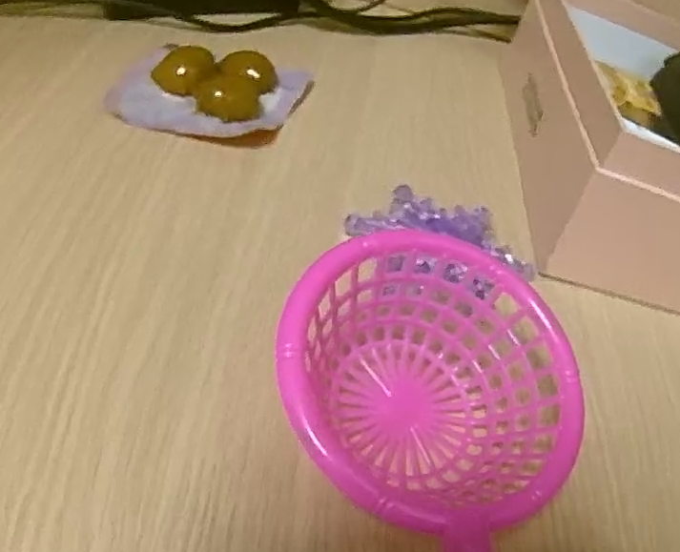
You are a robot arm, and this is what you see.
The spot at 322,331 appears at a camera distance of 6.4 inches.
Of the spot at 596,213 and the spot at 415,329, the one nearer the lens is the spot at 415,329.
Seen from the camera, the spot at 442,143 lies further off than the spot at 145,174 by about 2.4 inches.
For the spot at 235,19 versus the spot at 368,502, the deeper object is the spot at 235,19.
